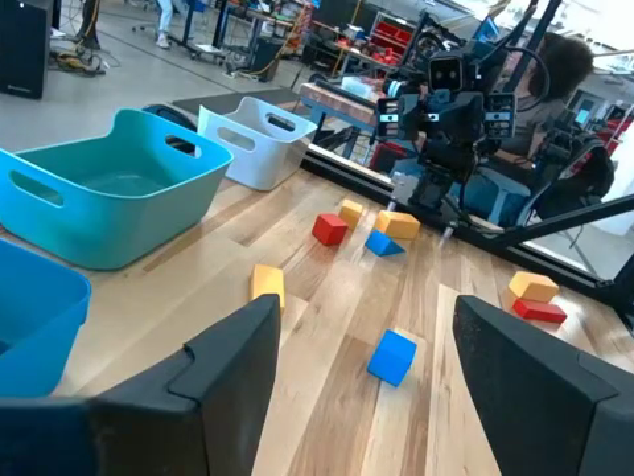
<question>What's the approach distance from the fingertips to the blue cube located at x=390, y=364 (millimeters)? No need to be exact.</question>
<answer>204 mm</answer>
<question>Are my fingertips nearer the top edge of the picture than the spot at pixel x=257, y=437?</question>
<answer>yes</answer>
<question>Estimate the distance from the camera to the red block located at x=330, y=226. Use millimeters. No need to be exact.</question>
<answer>531 mm</answer>
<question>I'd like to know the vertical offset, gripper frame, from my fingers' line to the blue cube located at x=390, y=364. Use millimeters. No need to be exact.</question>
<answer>162 mm down</answer>
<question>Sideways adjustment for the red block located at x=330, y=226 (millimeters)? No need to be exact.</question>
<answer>18 mm to the left</answer>
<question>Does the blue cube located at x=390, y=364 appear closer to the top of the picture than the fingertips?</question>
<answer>no</answer>
